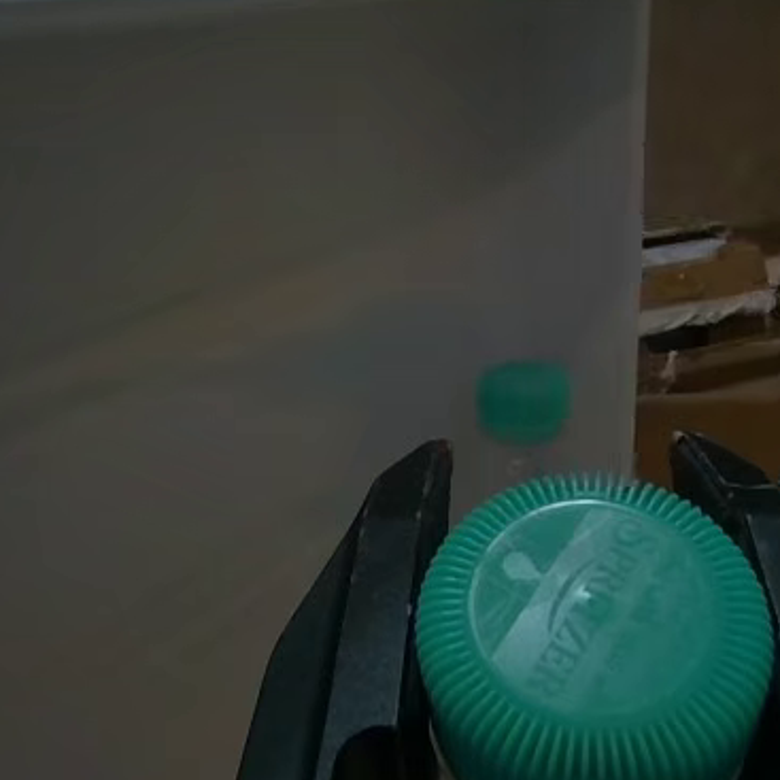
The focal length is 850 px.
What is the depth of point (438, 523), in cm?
8.9
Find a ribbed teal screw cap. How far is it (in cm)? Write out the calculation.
Location: (594, 619)
Endpoints: (421, 666), (770, 666)
Size in pixels = 770 - 421 = 349 px
Physical size ≈ 2.8 cm
Depth = focal length * physical size / size in pixels = 850 * 2.8 / 349 = 6.8 cm
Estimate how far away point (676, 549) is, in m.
0.073
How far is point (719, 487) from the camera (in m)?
0.087
